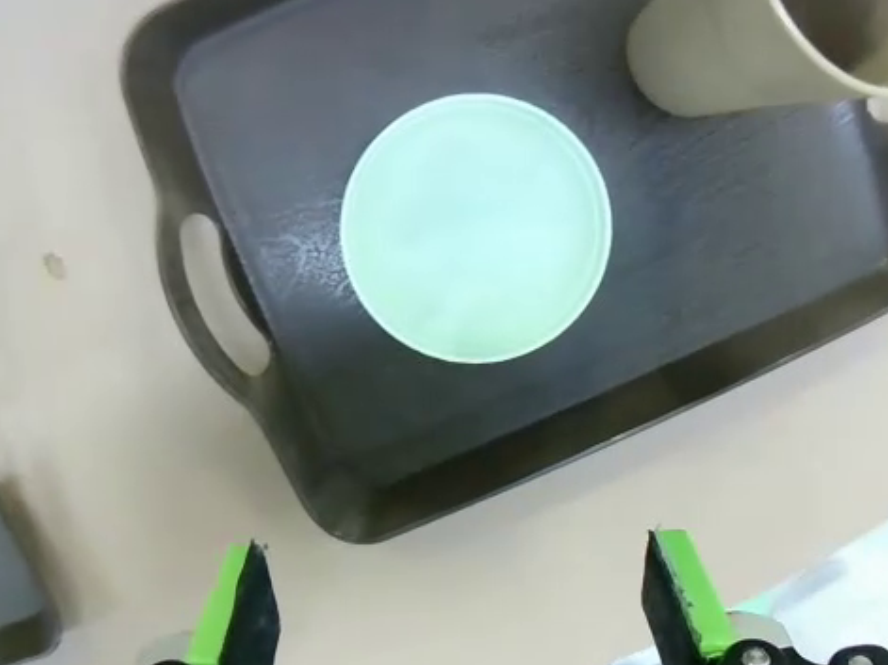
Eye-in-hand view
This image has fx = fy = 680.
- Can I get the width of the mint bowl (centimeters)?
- 11.4 cm.
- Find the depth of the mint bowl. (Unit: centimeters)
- 28.8 cm.
